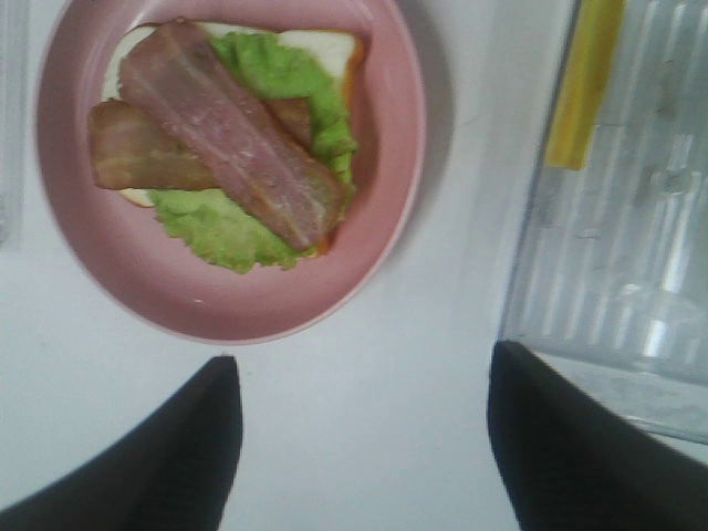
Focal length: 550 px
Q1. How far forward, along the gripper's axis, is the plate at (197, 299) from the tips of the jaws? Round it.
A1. Roughly 0.18 meters

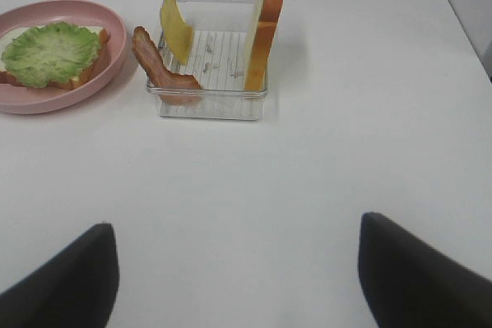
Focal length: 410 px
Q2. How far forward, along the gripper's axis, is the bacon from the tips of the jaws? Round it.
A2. Roughly 0.36 meters

